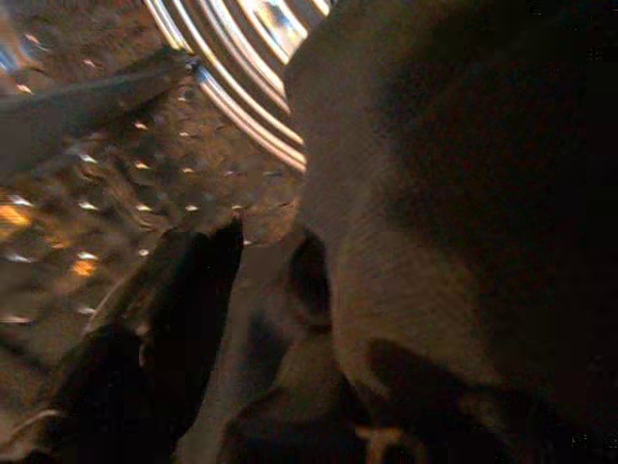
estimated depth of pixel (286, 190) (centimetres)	41.4
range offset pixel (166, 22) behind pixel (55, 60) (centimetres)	8.0
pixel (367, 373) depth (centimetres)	7.2
